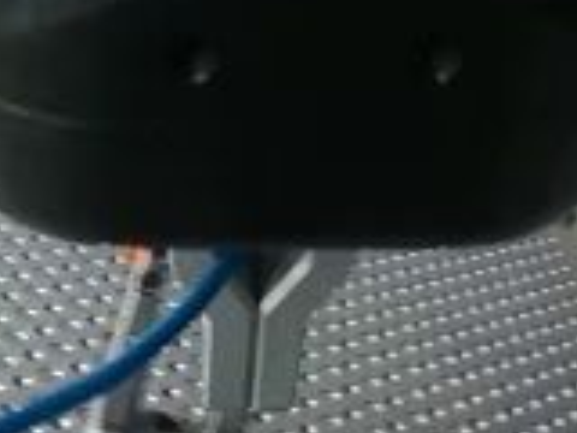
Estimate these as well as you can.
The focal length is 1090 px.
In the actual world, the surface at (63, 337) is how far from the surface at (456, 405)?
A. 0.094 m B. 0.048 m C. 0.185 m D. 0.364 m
C.
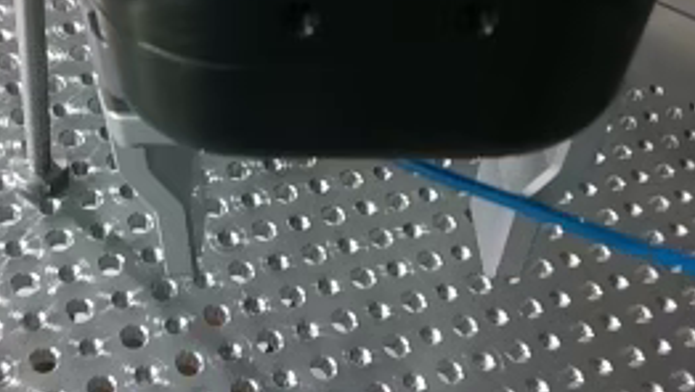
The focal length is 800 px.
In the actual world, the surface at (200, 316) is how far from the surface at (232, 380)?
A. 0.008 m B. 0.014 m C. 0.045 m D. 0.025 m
D.
